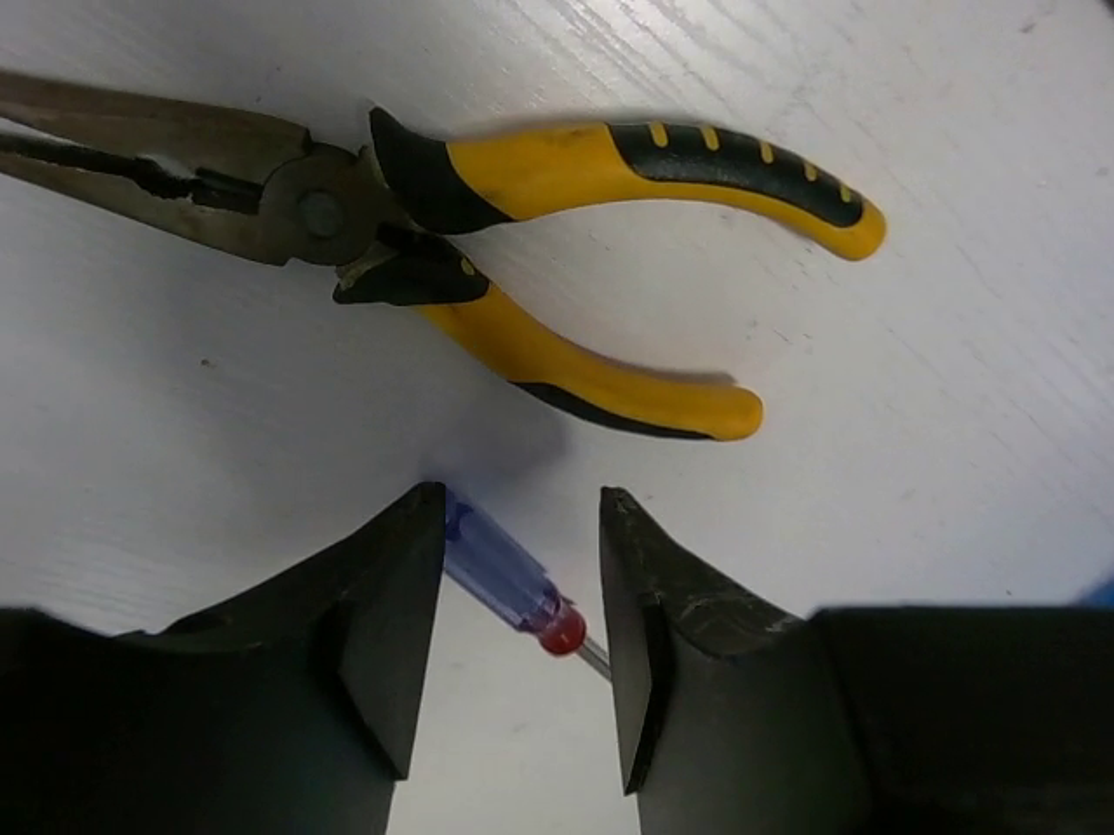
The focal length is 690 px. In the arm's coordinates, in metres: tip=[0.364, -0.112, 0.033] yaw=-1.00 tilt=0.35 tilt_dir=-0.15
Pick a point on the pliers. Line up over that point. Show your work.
Pliers: at (237, 181)
Where the gripper would land: (503, 449)
Error right in the picture: about -0.043 m
Error up in the picture: about 0.069 m
Picture right, in the arm's axes = (cos(yaw), sin(yaw)) = (cos(-1.00), sin(-1.00)) = (0.540, -0.841)
Picture up, in the arm's axes = (-sin(yaw), cos(yaw)) = (0.841, 0.540)
Move = error right * picture right + error up * picture up = -0.043 * (0.540, -0.841) + 0.069 * (0.841, 0.540) = (0.035, 0.073) m
New position = tip + move = (0.364, -0.112) + (0.035, 0.073) = (0.399, -0.039) m
Length of the move = sqrt(0.035^2 + 0.073^2) = 0.081 m
Lined up before moving (within 0.02 m)? 0.081 >= 0.02, so no
